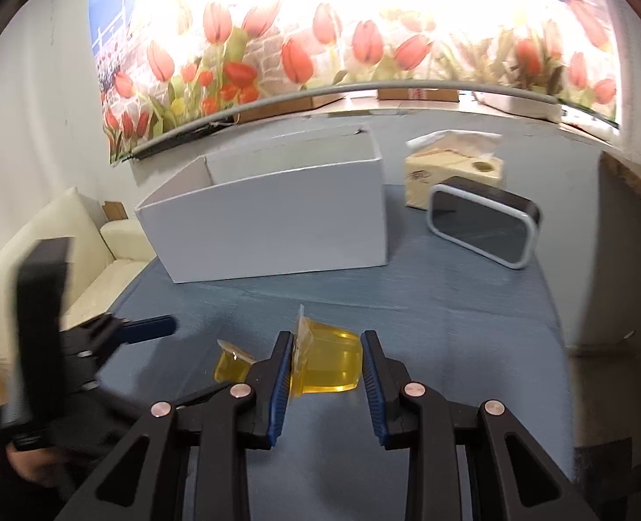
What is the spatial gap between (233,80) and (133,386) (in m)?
0.59

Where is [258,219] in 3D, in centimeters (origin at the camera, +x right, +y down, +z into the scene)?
(-6.2, -4.1, 26.4)

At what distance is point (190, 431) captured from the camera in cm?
5.9

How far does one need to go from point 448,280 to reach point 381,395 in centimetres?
21.4

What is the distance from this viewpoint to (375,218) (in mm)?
254

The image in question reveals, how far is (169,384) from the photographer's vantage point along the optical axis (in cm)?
20.7

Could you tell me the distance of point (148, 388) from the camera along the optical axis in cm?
20.5

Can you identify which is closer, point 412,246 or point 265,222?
point 265,222

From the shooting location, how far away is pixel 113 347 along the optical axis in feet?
0.50

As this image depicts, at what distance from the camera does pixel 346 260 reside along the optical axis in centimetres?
28.9

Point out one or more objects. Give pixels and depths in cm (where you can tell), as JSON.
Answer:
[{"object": "tulip poster", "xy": [330, 43], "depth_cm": 38.7}, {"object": "table", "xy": [439, 318], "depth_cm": 22.0}, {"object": "cream sofa", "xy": [76, 234]}, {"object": "tissue box", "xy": [453, 170], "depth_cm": 30.0}, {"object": "white box", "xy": [277, 226], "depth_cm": 26.8}, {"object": "yellow jelly cup", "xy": [330, 364], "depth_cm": 11.9}]

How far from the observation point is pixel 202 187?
16.75 inches

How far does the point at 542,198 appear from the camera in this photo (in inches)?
16.28

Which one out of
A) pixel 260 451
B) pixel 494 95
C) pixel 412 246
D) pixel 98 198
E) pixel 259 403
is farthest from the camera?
pixel 98 198

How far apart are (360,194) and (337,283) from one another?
97 millimetres

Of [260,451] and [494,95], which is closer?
[260,451]

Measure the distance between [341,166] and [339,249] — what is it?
90mm

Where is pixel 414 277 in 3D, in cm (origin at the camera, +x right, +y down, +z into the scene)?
(9.7, 1.7, 26.7)
